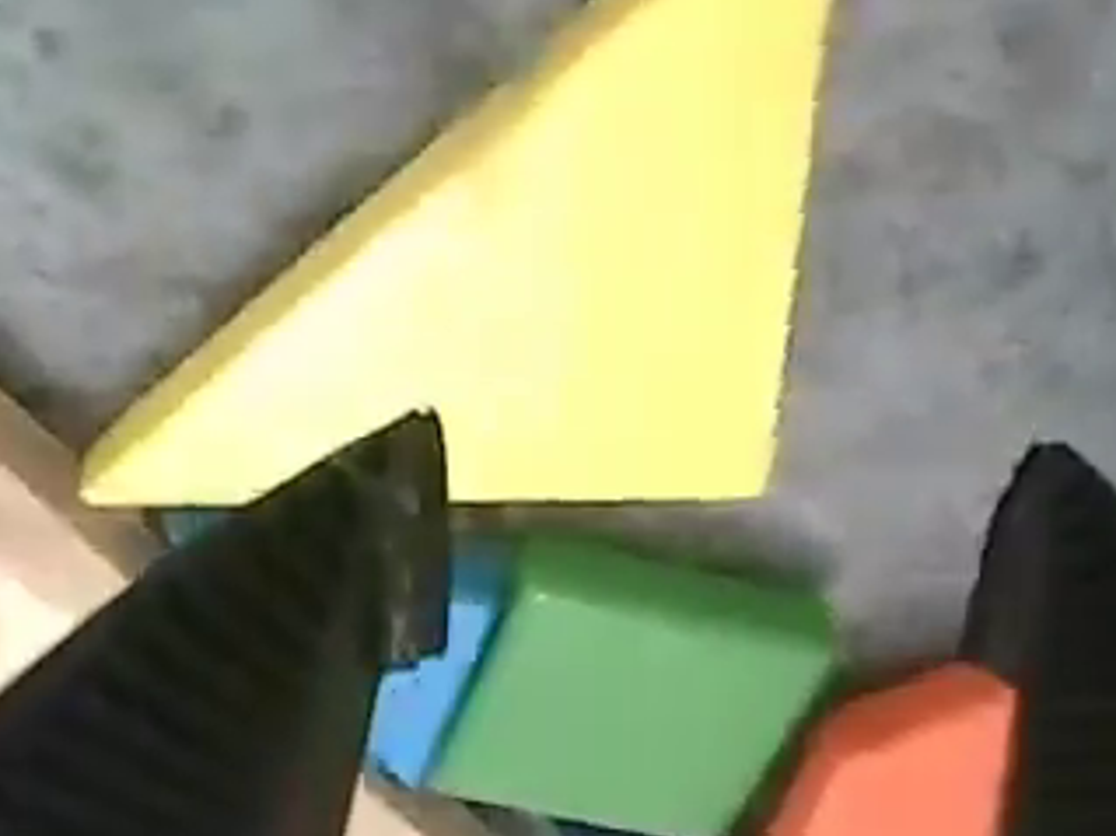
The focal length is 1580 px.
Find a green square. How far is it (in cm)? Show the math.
Pixel: (645, 687)
Endpoints: (487, 659), (791, 729)
Size in the image = sqrt((791 - 487)^2 + (729 - 659)^2) = 312 px
Actual size ≈ 3.4 cm
Depth = focal length * actual size / size in the image = 1580 * 3.4 / 312 = 17.2 cm
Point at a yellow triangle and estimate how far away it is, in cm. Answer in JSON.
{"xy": [568, 281], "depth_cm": 14.1}
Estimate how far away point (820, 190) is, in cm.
14.3
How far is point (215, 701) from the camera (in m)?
0.094
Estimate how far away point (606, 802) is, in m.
0.175
